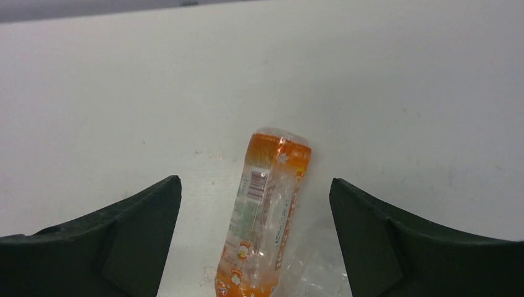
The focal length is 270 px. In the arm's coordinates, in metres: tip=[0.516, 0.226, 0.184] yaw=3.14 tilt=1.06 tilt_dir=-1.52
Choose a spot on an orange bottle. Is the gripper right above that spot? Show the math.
Orange bottle: pixel (278, 151)
Spot straight below the gripper: (267, 188)
Offset right in the picture: about 0.012 m
Offset up in the picture: about 0.036 m
Picture right, in the arm's axes = (cos(yaw), sin(yaw)) = (cos(3.14), sin(3.14)) = (-1.000, 0.002)
Picture up, in the arm's axes = (-sin(yaw), cos(yaw)) = (-0.002, -1.000)
Move = offset right * picture right + offset up * picture up = 0.012 * (-1.000, 0.002) + 0.036 * (-0.002, -1.000) = (-0.012, -0.036) m
Target = tip + move = (0.516, 0.226) + (-0.012, -0.036) = (0.504, 0.190) m
Distance to move = sqrt((-0.012)^2 + (-0.036)^2) = 0.038 m
Lined up (within 0.02 m)? 0.038 >= 0.02, so no
